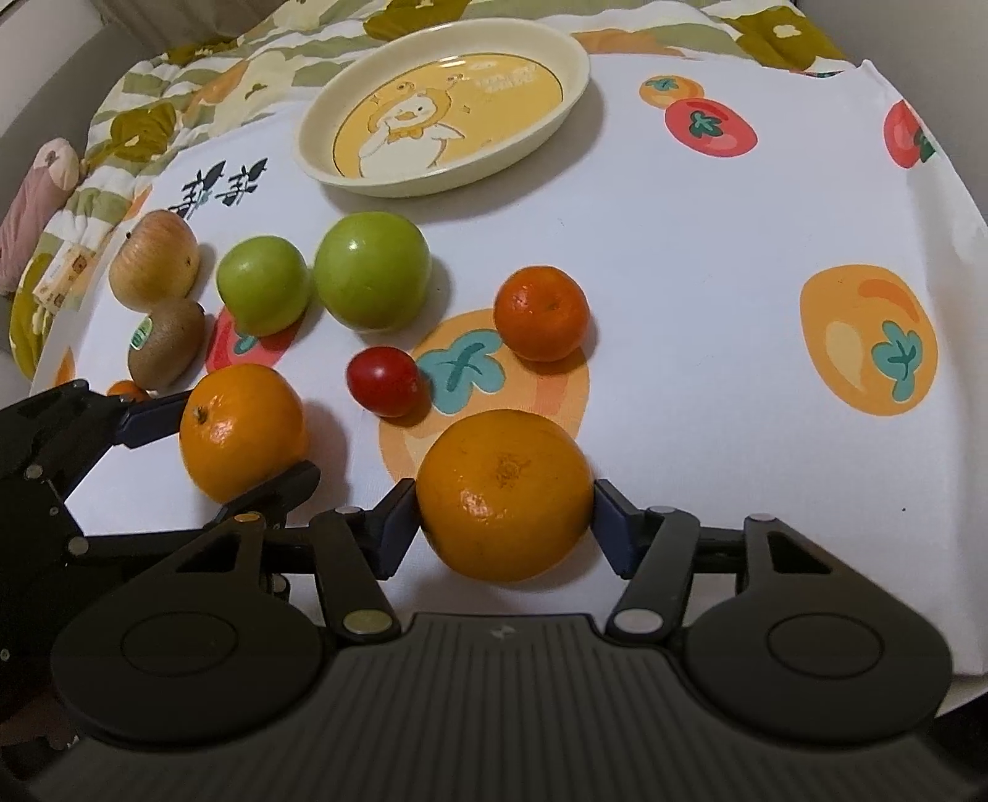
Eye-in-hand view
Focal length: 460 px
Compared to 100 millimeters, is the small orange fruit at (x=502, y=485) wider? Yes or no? No.
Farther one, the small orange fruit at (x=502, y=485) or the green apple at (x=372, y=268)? green apple
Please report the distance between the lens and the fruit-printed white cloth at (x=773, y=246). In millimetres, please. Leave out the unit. 196
